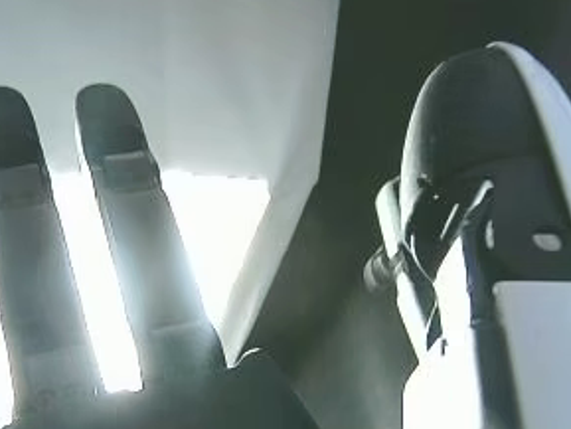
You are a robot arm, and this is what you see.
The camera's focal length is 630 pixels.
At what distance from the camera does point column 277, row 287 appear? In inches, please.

29.8 inches

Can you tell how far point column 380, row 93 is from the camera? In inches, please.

29.9 inches

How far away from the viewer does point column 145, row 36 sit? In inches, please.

20.2 inches

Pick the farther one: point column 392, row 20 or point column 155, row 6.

Point column 392, row 20

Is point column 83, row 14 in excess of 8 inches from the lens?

Yes

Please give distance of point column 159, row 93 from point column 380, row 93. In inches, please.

12.1 inches

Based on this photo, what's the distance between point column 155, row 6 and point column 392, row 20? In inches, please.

12.3 inches

